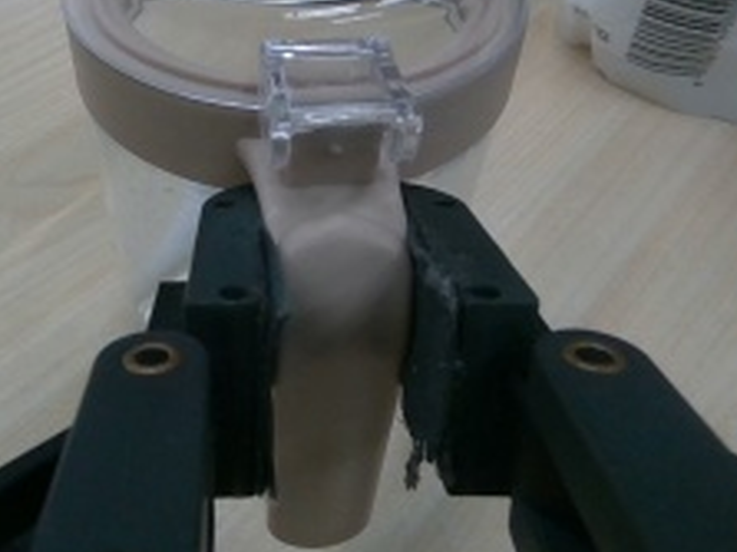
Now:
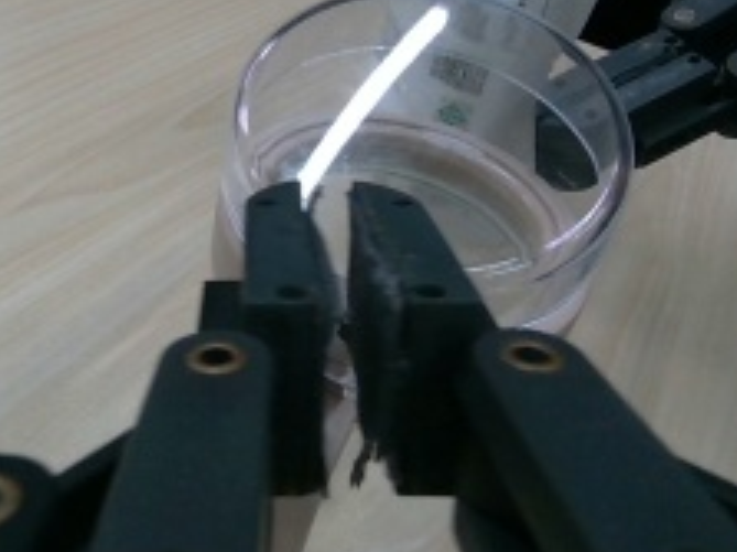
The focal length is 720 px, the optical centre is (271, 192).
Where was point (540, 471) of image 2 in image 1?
on the gripper
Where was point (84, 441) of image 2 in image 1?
hidden
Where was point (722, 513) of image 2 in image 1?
on the gripper
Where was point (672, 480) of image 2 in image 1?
on the gripper
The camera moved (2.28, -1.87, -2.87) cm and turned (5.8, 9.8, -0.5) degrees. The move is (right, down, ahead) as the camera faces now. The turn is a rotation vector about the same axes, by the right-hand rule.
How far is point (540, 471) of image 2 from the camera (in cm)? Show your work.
In image 1: it moves with the camera, so can't triangulate
Depth by eye ≈ 5.7 cm
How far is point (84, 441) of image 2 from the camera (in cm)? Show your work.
In image 1: hidden, so can't triangulate
Depth by eye ≈ 20.4 cm
